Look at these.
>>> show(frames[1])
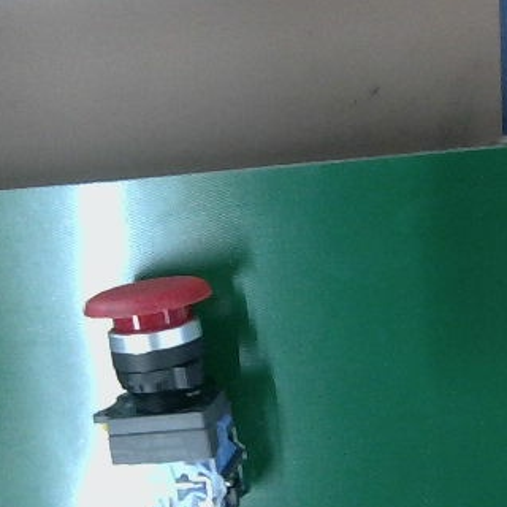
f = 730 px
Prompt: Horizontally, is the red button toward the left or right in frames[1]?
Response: Left

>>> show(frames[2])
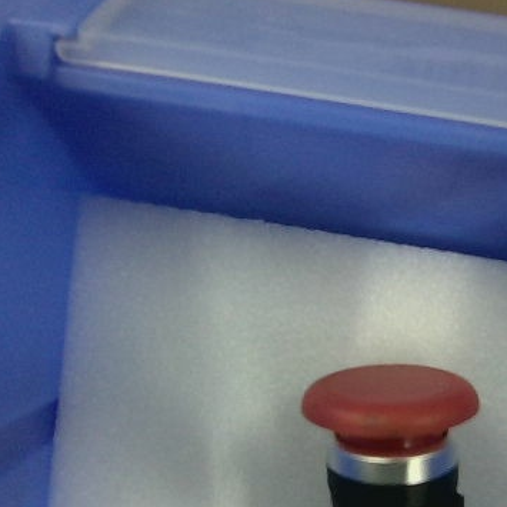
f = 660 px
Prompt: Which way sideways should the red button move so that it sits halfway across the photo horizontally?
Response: Left

